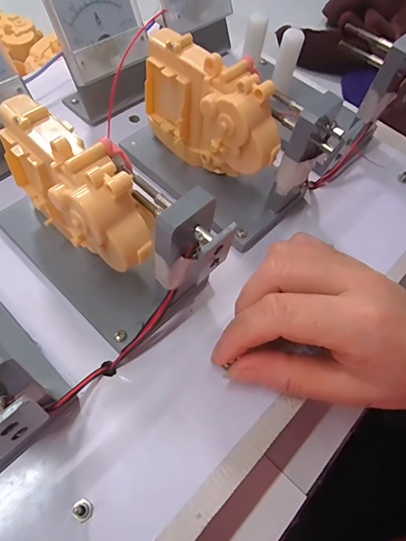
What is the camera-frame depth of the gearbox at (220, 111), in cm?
23.9
